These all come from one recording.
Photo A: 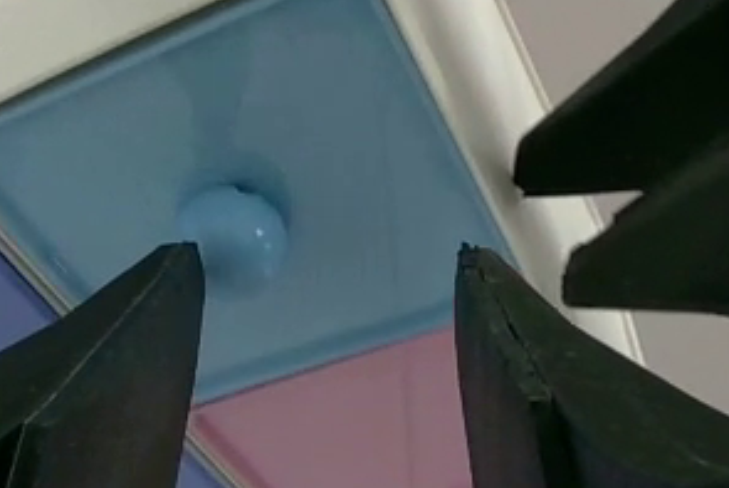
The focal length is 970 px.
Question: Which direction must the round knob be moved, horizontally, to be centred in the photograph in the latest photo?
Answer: right

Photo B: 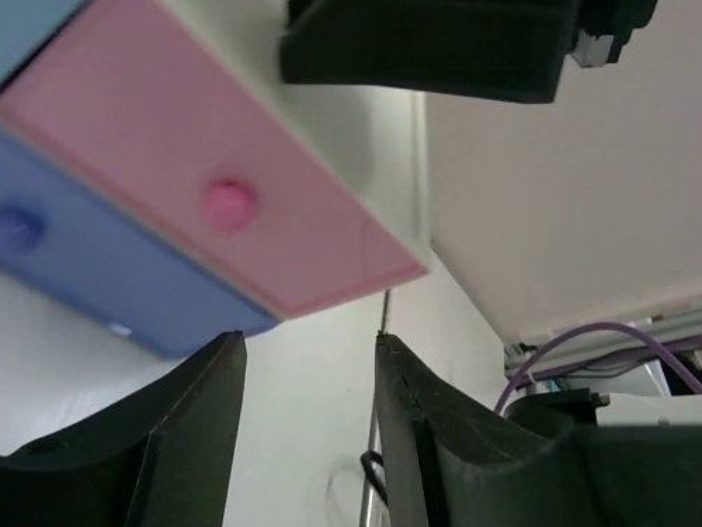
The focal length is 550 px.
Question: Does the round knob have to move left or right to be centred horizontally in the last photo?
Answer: right

